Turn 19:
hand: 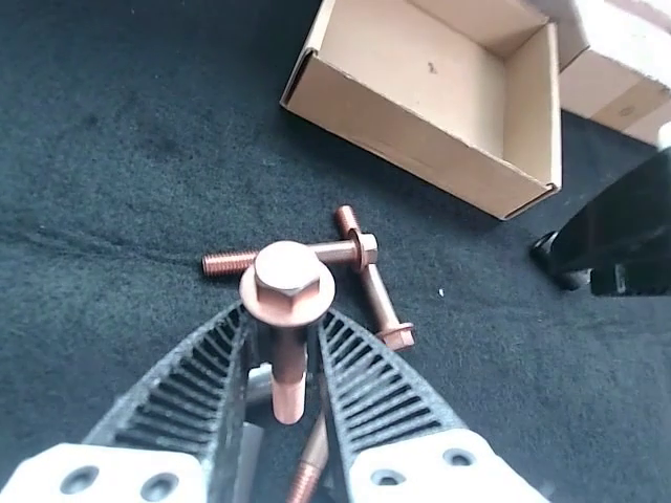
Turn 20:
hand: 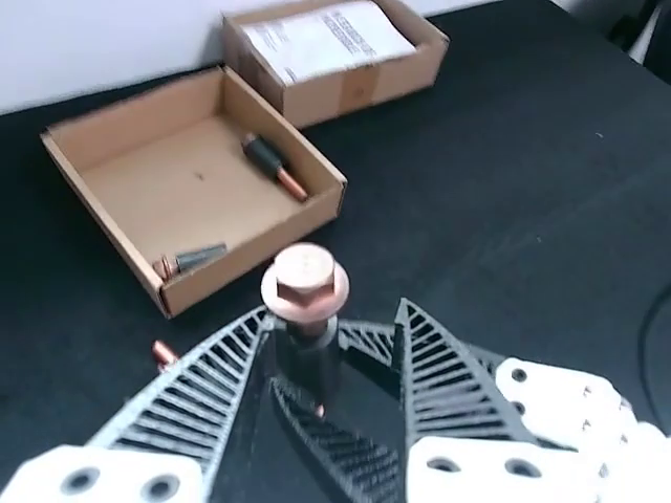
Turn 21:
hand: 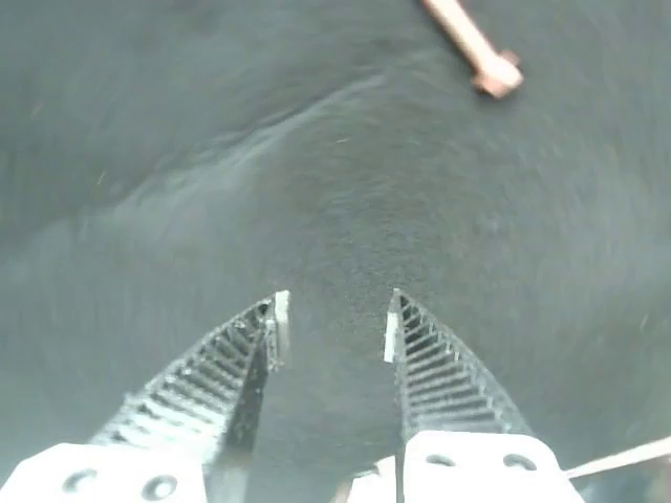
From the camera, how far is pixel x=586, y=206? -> 22.7 cm
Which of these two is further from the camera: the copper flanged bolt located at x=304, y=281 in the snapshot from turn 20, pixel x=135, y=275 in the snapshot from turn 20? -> pixel x=135, y=275 in the snapshot from turn 20
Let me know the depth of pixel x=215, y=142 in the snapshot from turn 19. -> 22.1 cm
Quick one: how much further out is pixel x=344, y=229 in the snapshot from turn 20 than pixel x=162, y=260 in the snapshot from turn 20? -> 5.5 cm
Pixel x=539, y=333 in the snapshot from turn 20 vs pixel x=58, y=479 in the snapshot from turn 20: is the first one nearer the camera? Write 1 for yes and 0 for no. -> 0
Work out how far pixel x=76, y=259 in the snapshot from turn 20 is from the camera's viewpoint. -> 32.2 cm
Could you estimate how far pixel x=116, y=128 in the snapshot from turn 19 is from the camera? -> 20.3 cm
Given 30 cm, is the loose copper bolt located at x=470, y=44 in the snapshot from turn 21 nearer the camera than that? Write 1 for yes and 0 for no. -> 1
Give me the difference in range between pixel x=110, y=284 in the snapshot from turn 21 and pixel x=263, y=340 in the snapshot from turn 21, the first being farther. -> 13.2 cm
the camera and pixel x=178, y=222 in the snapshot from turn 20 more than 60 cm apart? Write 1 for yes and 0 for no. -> 0
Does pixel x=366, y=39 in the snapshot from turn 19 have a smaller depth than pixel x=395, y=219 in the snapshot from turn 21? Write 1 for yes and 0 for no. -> 0
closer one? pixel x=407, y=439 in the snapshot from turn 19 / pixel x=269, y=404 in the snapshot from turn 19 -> pixel x=407, y=439 in the snapshot from turn 19
